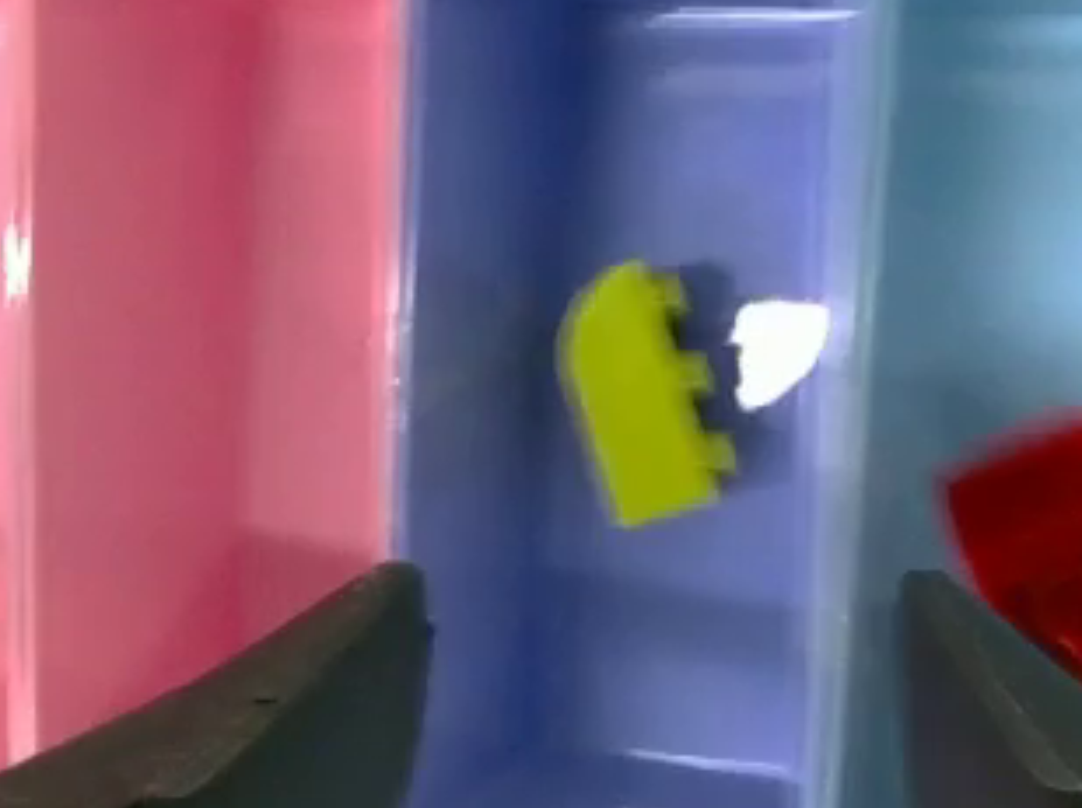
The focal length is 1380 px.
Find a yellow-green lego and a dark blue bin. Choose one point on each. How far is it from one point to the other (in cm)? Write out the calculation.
Yellow-green lego: pixel (628, 379), depth ≈ 26.2 cm
Dark blue bin: pixel (635, 75), depth ≈ 28.7 cm
Difference across the image ≈ 6.4 cm
Depth difference = 28.7 − 26.2 = 2.5 cm
Total distance = √(difference across the image² + depth difference²) = √(6.4² + 2.5²) = 6.9 cm
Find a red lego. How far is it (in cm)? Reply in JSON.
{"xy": [1066, 554], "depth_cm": 23.7}
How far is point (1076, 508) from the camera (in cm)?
23.7
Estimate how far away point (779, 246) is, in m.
0.283
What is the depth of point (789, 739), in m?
0.289
